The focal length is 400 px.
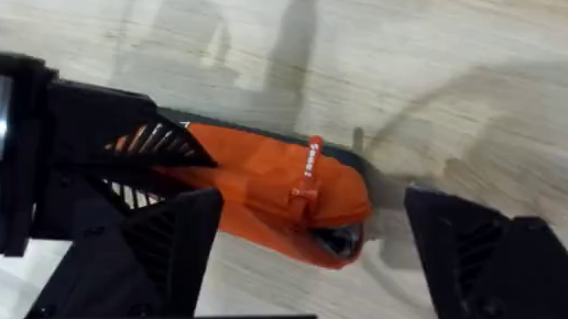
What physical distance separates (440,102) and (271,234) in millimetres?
155

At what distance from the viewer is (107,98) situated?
222mm

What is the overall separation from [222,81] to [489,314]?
11.53 inches

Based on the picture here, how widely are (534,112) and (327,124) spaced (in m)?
0.15

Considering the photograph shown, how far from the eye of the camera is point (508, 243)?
12.5 centimetres

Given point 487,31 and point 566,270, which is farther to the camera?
point 487,31

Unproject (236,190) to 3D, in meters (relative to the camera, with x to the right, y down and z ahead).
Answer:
(-0.030, 0.020, 0.255)

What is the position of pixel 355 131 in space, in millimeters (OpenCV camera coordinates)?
(56, -22, 312)

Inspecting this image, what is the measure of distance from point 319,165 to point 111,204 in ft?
0.41

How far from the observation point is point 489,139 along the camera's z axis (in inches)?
10.87

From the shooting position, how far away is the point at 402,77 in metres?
0.30

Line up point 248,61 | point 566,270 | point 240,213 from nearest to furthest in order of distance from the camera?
point 566,270 < point 240,213 < point 248,61

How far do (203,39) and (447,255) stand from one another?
29.1cm

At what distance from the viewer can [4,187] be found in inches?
7.96

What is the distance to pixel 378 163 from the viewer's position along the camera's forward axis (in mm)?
307

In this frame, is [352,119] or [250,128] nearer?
[352,119]

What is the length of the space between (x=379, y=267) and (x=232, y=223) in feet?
0.41

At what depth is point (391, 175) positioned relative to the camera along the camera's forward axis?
30.4cm

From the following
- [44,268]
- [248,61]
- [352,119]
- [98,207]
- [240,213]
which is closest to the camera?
[98,207]

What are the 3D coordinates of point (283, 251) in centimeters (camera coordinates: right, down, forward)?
(0.0, 6.0, 26.2)

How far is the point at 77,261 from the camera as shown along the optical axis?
0.13m

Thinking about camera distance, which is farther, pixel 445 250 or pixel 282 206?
pixel 282 206

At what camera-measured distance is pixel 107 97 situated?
0.727ft
